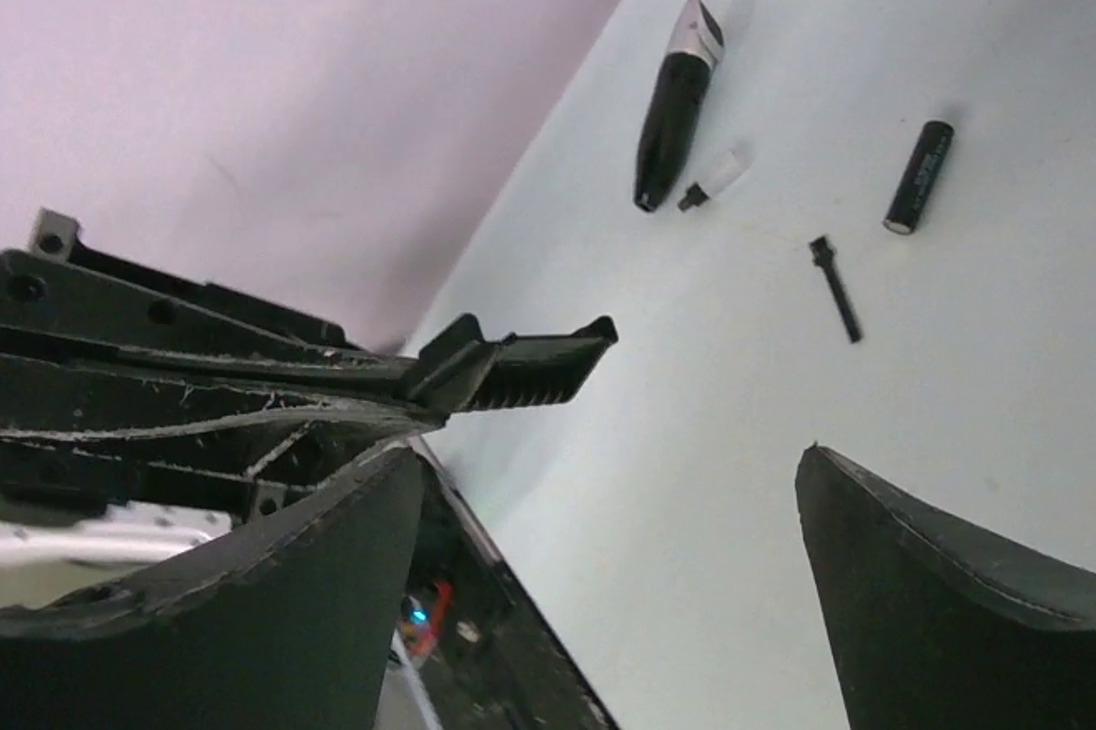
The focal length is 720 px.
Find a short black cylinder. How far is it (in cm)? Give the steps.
Location: (935, 137)
Edges: (896, 233), (943, 121)
Size in pixels = sqrt((943 - 896)**2 + (233 - 121)**2) = 121 px
True size ~ 7.0 cm
Depth = focal length * true size / size in pixels = 720 * 7.0 / 121 = 41.7 cm
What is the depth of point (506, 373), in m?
0.19
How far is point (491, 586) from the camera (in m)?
0.54
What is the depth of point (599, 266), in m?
0.59
